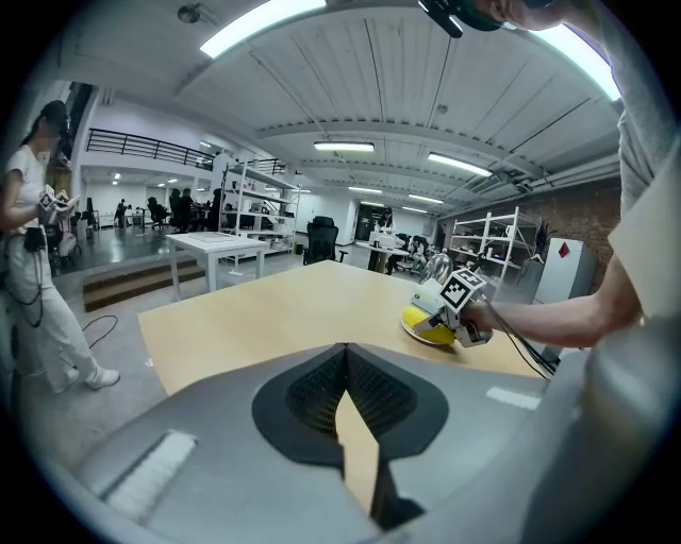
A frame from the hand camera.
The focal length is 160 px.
The surface at 205,227 vs the surface at 434,315: is the first one nearer the camera? Reply YES or NO. NO
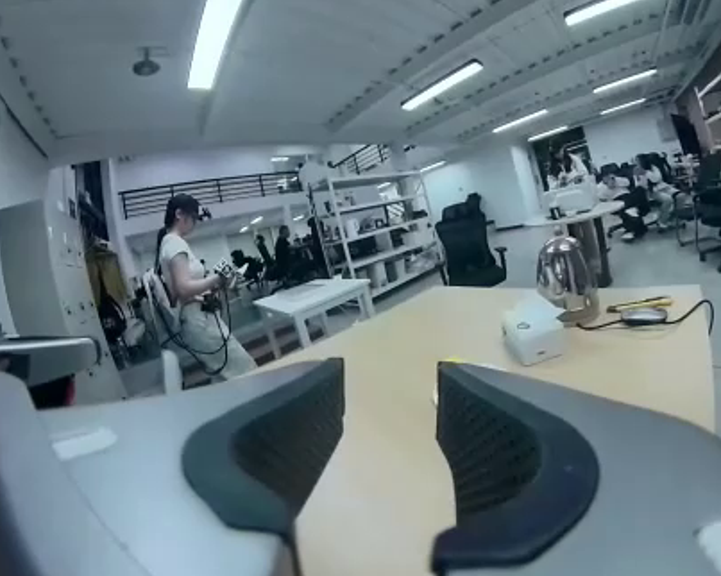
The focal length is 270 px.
The surface at 376,474 vs the surface at 616,265: is the first one nearer the camera? Reply YES or NO. YES
